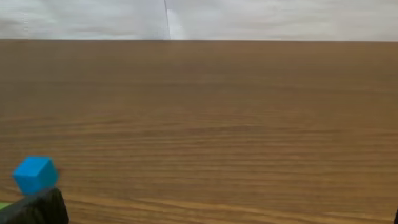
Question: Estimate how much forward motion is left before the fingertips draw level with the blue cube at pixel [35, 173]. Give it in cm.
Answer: 18.1 cm.

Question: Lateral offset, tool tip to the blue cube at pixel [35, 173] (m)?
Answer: 0.190 m to the left.

